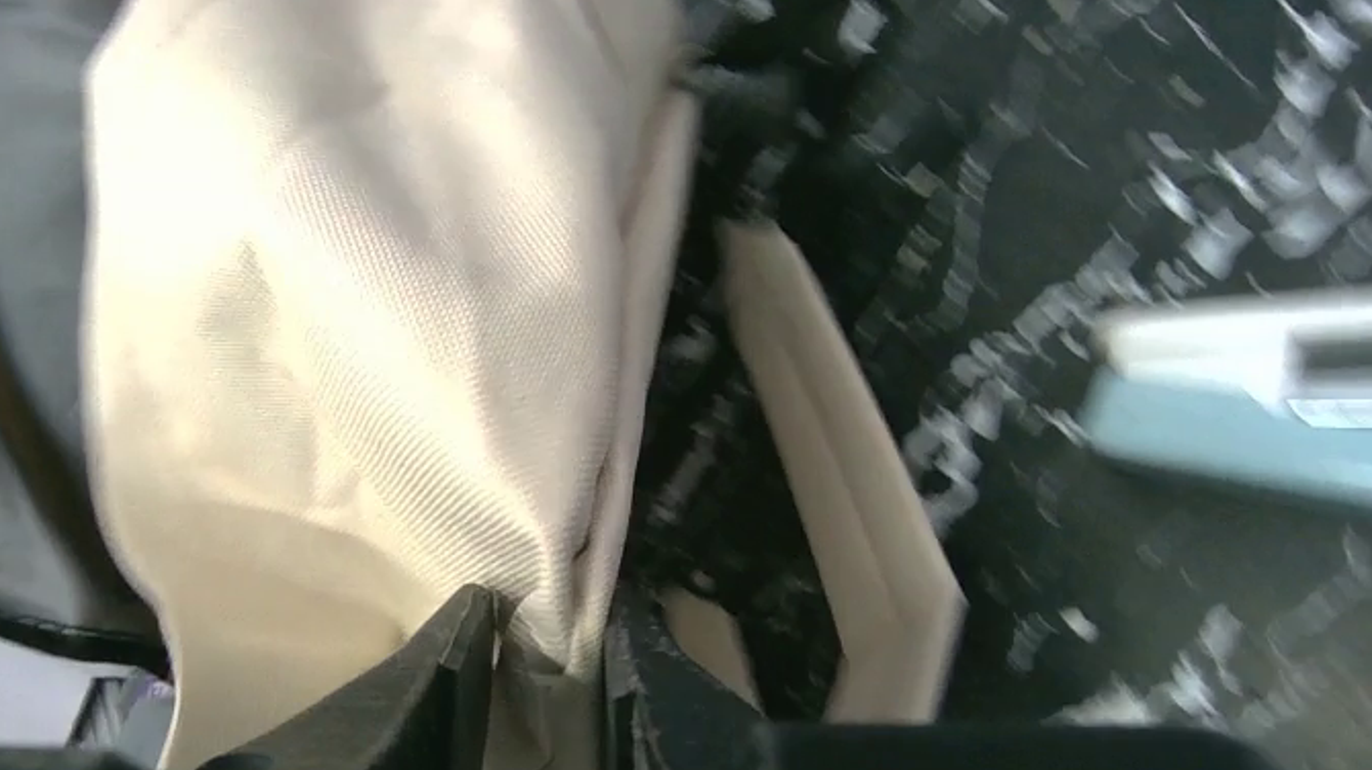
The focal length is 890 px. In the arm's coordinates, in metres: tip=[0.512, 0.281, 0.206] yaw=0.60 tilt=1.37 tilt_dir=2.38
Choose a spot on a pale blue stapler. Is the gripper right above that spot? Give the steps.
Pale blue stapler: at (1284, 392)
Going straight down, the gripper lands at: (542, 603)
Offset right in the picture ≈ 0.097 m
Offset up in the picture ≈ 0.060 m
Picture right, in the arm's axes = (cos(yaw), sin(yaw)) = (cos(0.60), sin(0.60)) = (0.825, 0.565)
Picture up, in the arm's axes = (-sin(yaw), cos(yaw)) = (-0.565, 0.825)
Move = offset right · picture right + offset up · picture up = 0.097 · (0.825, 0.565) + 0.060 · (-0.565, 0.825) = (0.046, 0.104) m
Target = tip + move = (0.512, 0.281) + (0.046, 0.104) = (0.558, 0.385) m
Length of the move = √(0.046² + 0.104²) = 0.114 m
Lined up (within 0.02 m)? 0.114 ≥ 0.02, so no
